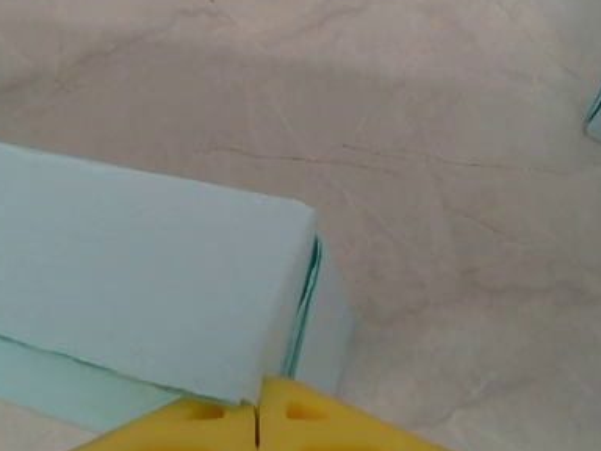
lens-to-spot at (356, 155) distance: 21.5 cm.
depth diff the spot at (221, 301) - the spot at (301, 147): -12.6 cm.
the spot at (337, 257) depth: 20.7 cm.
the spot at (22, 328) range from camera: 9.2 cm.
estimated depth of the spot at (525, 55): 21.6 cm.
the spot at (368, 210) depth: 21.0 cm.
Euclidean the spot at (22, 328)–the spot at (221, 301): 3.1 cm.
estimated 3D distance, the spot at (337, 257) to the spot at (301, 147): 4.1 cm.
